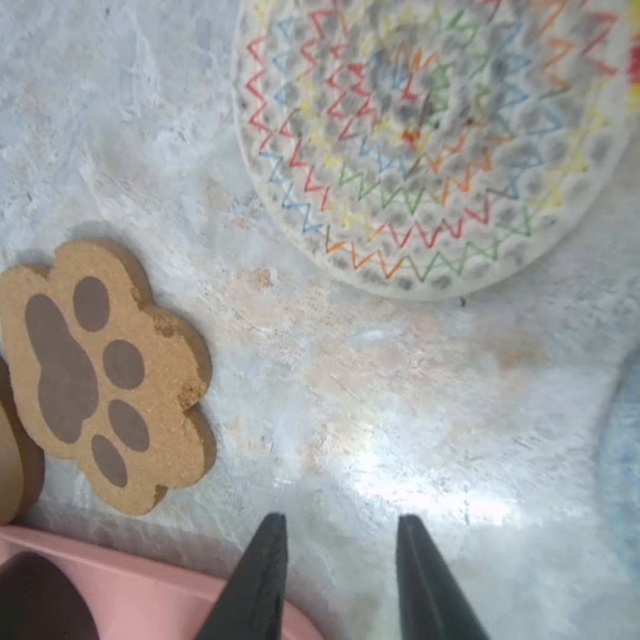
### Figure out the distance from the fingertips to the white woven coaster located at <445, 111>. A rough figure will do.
approx. 0.10 m

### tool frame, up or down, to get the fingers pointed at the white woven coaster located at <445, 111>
up

